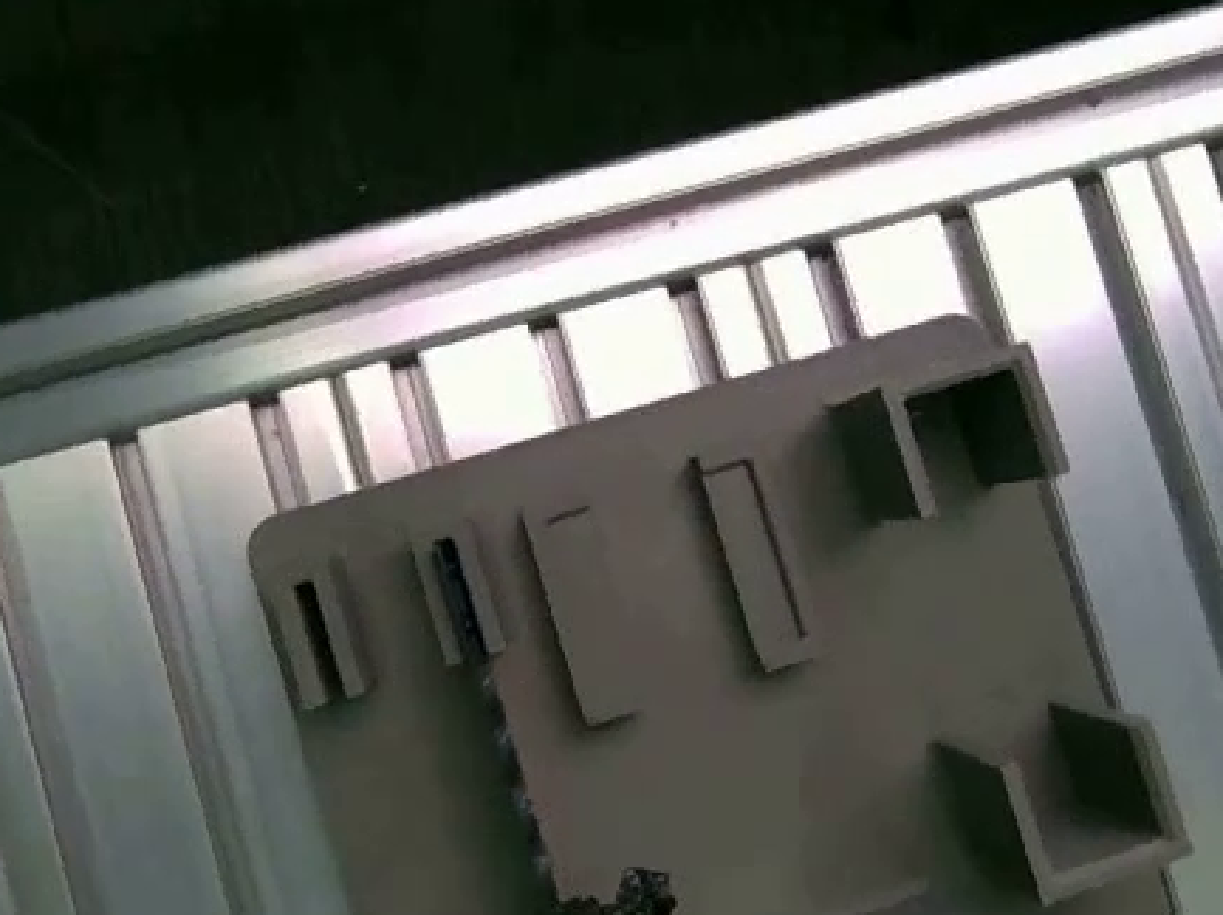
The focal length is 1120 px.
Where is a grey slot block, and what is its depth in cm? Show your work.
Position in the image: (1066, 811)
Edge pixels: (968, 832), (1163, 765)
Size in the image = sqrt((1163 - 968)**2 + (832 - 765)**2) = 206 px
Actual size ~ 5.0 cm
Depth = focal length * actual size / size in the image = 1120 * 5.0 / 206 = 27.2 cm
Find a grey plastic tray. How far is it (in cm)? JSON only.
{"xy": [744, 636], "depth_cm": 29.7}
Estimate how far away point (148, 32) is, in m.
1.125
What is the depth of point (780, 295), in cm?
30.8
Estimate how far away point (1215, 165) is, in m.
0.315
